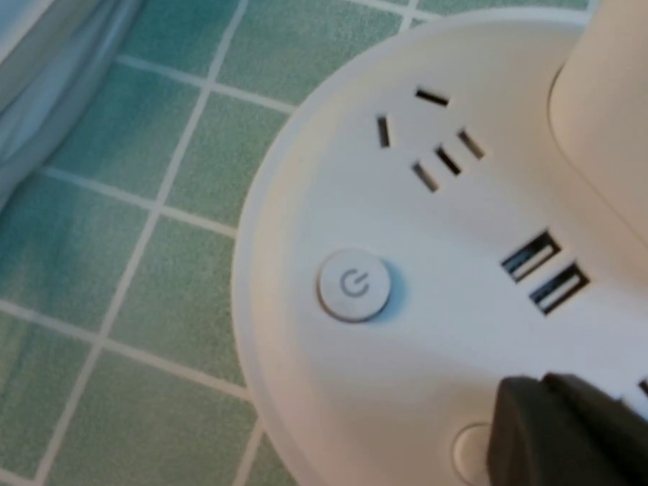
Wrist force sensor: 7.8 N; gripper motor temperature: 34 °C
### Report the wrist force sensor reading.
7.8 N

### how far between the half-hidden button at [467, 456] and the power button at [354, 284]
4 centimetres

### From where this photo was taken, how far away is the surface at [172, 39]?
18 centimetres

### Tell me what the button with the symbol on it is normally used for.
It is normally used to switch a device on and off.

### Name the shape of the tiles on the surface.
The tiles are square.

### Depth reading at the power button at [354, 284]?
13 centimetres

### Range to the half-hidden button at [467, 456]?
12 centimetres

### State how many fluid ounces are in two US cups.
Two US cups equal 16 US fluid ounces.

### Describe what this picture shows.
A white device with a rounded base, a power button, small slots and USB-like ports sits on a green tiled surface, with a dark gripper part at the lower right.

